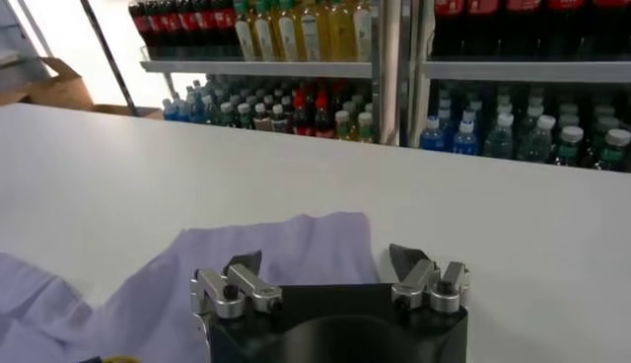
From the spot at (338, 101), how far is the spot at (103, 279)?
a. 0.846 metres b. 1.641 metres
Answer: a.
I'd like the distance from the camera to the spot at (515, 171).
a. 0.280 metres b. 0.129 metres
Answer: a.
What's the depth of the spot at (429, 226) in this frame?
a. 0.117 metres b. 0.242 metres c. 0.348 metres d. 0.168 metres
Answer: b.
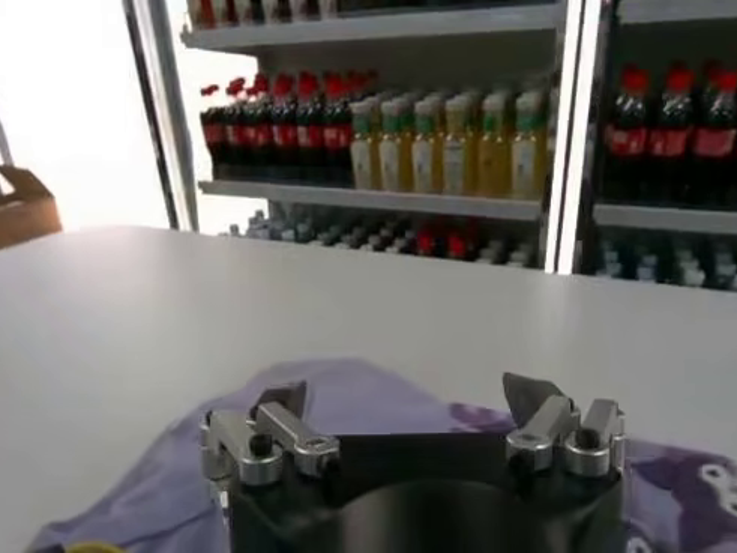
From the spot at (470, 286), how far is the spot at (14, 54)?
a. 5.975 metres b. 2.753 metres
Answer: b.
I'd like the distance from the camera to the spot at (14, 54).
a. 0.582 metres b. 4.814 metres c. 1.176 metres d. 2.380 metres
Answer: d.
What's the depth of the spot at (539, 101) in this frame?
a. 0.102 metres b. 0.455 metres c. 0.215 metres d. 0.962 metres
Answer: d.
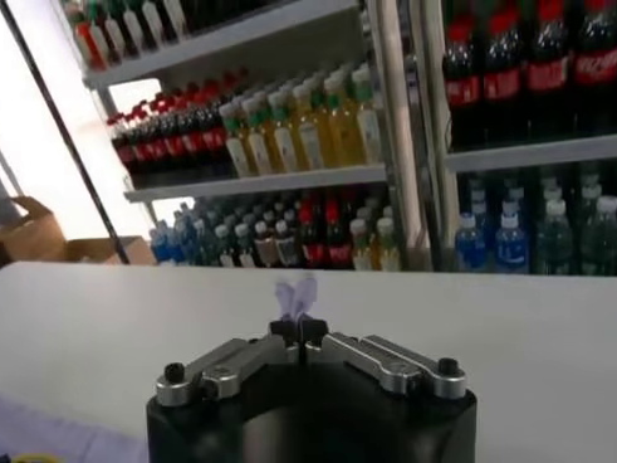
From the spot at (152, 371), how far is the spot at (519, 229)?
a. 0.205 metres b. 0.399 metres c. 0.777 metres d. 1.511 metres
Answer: c.
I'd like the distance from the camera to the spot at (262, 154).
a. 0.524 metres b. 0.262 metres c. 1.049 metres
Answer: c.
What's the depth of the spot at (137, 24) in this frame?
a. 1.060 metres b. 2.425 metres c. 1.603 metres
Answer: a.
